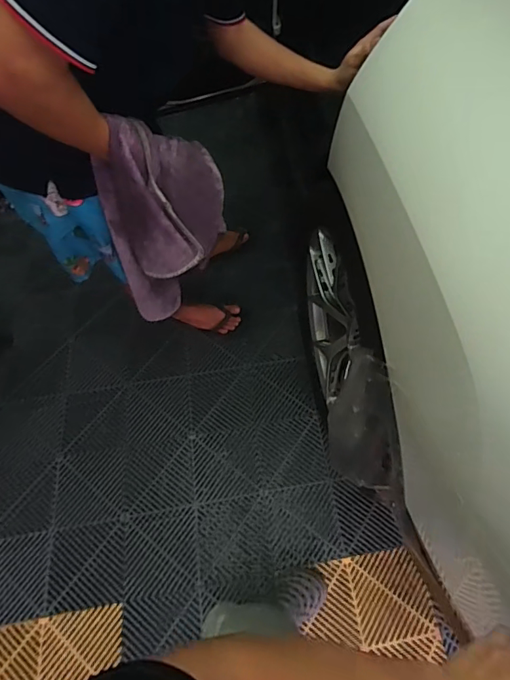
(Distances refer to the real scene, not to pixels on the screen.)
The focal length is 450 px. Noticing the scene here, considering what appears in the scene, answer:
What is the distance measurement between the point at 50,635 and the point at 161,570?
0.986ft

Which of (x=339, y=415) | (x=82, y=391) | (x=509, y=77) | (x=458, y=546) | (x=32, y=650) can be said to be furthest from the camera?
(x=82, y=391)

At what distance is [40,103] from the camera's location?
565 mm

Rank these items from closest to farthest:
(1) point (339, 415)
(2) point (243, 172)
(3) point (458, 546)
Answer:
(3) point (458, 546) → (1) point (339, 415) → (2) point (243, 172)

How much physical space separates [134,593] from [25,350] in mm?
803

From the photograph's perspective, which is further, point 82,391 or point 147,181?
point 82,391

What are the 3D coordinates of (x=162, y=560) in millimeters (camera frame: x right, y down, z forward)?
(-238, 567, 1293)

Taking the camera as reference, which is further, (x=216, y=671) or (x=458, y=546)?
(x=458, y=546)

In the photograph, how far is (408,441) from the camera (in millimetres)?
722

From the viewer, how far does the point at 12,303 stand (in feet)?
5.41

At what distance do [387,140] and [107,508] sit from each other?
120.5cm

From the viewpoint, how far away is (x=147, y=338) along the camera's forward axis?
1515 millimetres

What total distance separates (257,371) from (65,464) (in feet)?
2.02

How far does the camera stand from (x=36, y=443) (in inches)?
56.71

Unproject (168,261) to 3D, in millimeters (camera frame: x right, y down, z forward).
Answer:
(-160, -150, 848)

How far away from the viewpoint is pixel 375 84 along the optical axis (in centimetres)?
64.9

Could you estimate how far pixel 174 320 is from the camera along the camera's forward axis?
1510mm

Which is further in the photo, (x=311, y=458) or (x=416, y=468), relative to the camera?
(x=311, y=458)

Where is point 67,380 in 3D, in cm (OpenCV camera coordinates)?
(-59.2, 11.9, 151.0)

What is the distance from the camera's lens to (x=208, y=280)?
1.60 m

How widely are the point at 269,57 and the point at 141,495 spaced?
116.9 cm

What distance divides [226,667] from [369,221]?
0.59 meters

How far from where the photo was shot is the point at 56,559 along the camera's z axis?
4.384 ft
